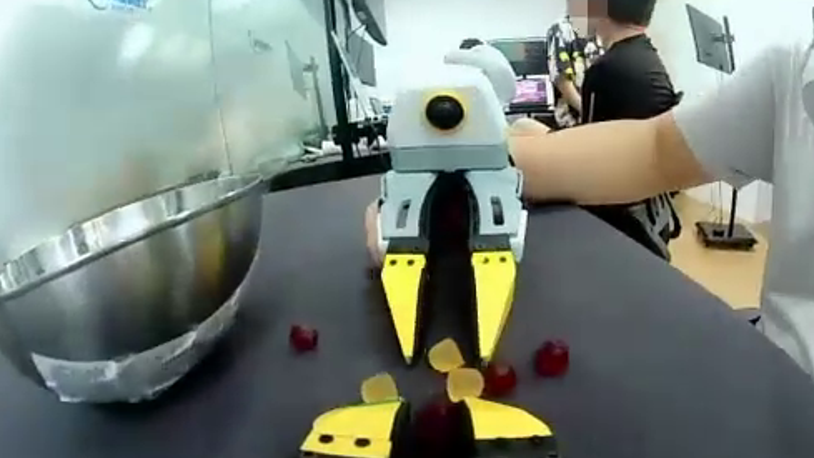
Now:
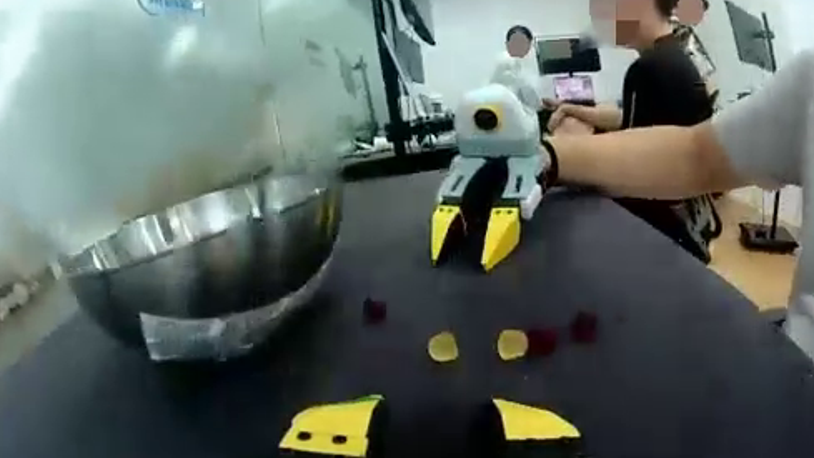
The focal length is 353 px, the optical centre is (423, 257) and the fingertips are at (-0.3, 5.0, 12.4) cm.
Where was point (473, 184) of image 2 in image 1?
[430, 204]
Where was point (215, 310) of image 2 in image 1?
[117, 345]
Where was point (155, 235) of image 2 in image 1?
[69, 251]
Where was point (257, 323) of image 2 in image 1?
[158, 364]
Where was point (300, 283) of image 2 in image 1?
[205, 314]
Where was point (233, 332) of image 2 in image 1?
[134, 375]
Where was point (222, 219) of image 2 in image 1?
[134, 230]
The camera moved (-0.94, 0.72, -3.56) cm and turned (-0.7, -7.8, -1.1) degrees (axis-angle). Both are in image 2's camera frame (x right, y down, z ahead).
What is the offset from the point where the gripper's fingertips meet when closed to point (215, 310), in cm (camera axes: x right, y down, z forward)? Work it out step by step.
Match in image 1: (117, 345)
Lens distortion: too large to triangulate
Depth by eye ≈ 13.6 cm
Right of the camera ≈ -9.2 cm
Down from the camera ≈ 2.3 cm
From the fingertips = (right, down, depth) - fingertips = (-9.2, 2.3, 13.6) - (-0.3, 5.0, 12.4) = (-8.9, -2.7, 1.2) cm
Would closing now pinch that exact spot? no
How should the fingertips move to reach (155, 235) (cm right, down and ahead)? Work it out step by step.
Match in image 1: (69, 251)
Lens distortion: too large to triangulate
Depth by eye ≈ 23.3 cm
Right of the camera ≈ -22.4 cm
Down from the camera ≈ -1.8 cm
From the fingertips = (right, down, depth) - fingertips = (-22.4, -1.8, 23.3) - (-0.3, 5.0, 12.4) = (-22.1, -6.8, 10.9) cm
Would closing now pinch that exact spot? no
